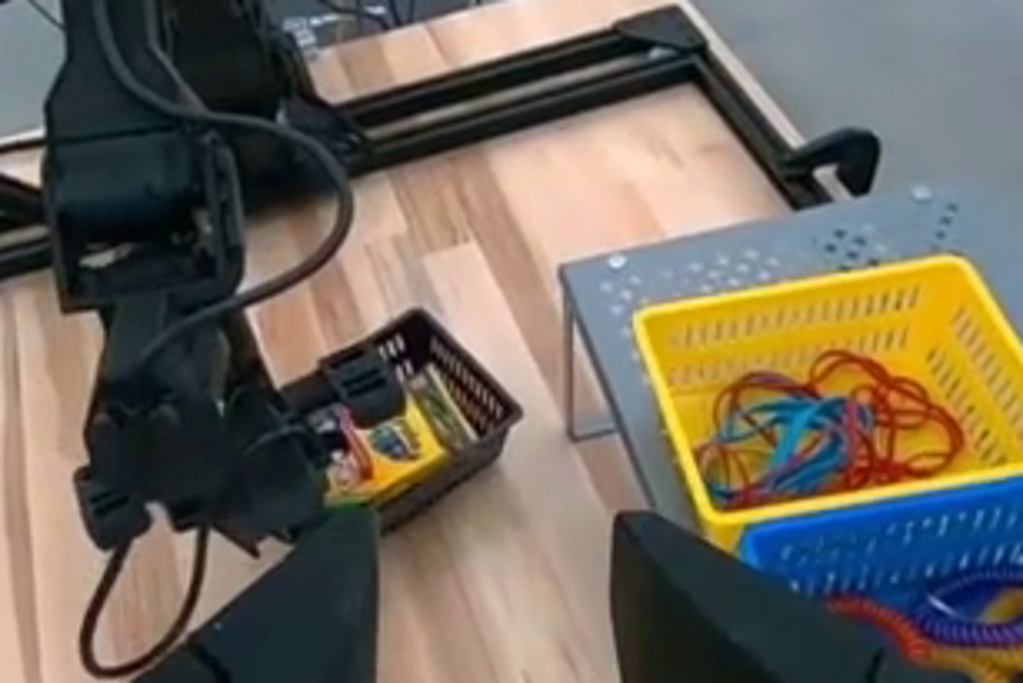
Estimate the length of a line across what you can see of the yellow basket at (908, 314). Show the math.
True size ~ 15.0 cm
Opposite edges: (672, 432), (1022, 346)
Size in the image = sqrt((1022 - 672)**2 + (432 - 346)**2) = 360 px
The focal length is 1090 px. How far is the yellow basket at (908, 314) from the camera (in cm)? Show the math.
Distance from the camera = focal length * true size / size in the image = 1090 * 15.0 / 360 = 45.4 cm
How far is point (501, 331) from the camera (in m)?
0.768
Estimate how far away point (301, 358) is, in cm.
77.6
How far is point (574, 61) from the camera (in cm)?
92.4
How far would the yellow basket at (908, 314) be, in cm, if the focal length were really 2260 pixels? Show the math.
Distance from the camera = focal length * true size / size in the image = 2260 * 15.0 / 360 = 94.2 cm
